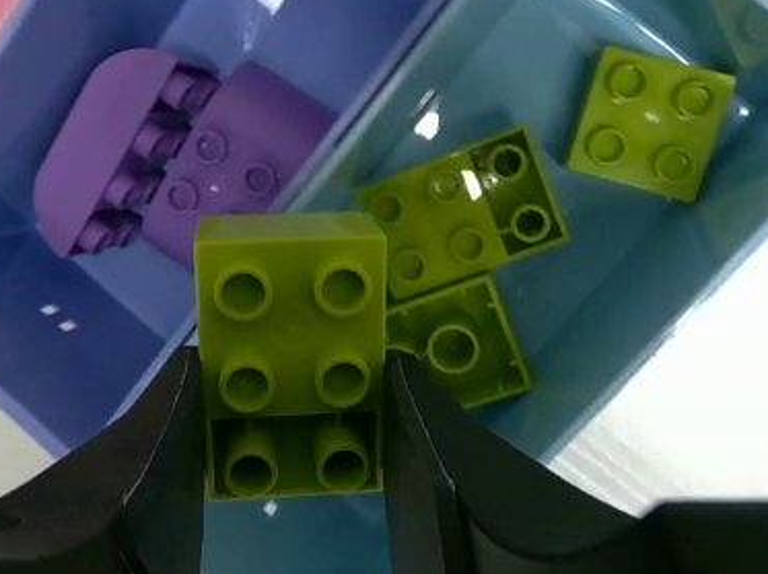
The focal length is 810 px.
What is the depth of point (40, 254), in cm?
24.5
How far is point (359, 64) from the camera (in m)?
0.227
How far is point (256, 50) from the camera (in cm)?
23.3
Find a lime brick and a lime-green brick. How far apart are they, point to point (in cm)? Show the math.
Lime brick: at (456, 330), depth ≈ 21.0 cm
Lime-green brick: at (653, 116), depth ≈ 19.4 cm
Gap in the image plane ≈ 6.9 cm
Depth gap = 21.0 - 19.4 = 1.6 cm
Distance = √(gap in the image plane² + depth gap²) = √(6.9² + 1.6²) = 7.1 cm
